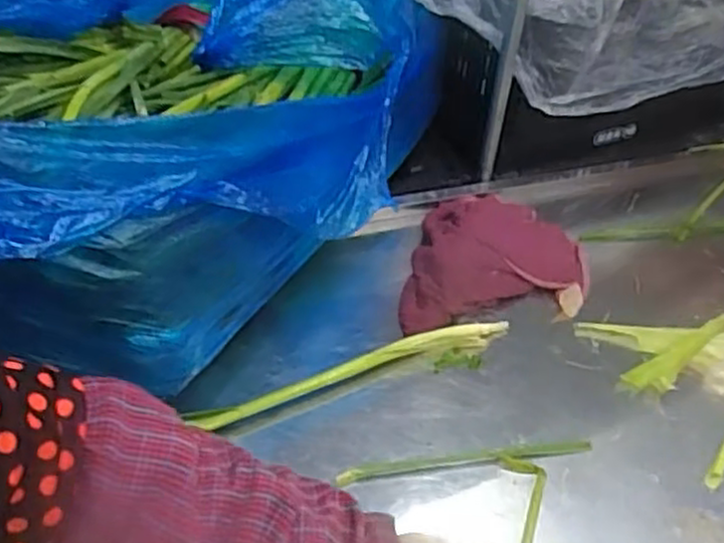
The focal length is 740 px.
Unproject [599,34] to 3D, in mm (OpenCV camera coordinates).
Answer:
(274, -274, 856)

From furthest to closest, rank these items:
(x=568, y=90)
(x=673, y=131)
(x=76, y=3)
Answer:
(x=673, y=131) > (x=568, y=90) > (x=76, y=3)

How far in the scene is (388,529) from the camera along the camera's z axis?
0.478 meters

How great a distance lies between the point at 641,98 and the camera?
93.6 centimetres

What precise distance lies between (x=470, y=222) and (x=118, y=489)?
570 mm

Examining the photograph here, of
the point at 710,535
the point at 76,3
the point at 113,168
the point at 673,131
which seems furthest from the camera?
the point at 673,131

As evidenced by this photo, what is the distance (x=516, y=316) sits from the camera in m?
0.818

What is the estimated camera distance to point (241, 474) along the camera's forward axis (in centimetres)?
43.1

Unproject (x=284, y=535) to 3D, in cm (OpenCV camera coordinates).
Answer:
(-4.4, 15.1, 42.5)

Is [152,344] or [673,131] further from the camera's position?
[673,131]

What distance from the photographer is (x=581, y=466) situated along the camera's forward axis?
0.680 metres

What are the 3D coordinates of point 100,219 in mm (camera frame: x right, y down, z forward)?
(-189, -38, 537)

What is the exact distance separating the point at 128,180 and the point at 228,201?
90 millimetres

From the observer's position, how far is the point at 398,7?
876 mm

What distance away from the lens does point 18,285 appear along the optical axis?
586 millimetres

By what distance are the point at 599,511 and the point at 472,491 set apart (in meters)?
0.111

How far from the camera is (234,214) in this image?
24.81 inches

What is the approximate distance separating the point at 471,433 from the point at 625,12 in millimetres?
530

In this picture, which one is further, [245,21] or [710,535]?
[245,21]

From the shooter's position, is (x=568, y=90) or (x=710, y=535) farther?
(x=568, y=90)

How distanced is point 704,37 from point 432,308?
0.503 metres

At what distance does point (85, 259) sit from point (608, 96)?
0.658 metres

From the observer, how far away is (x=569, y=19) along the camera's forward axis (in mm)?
841
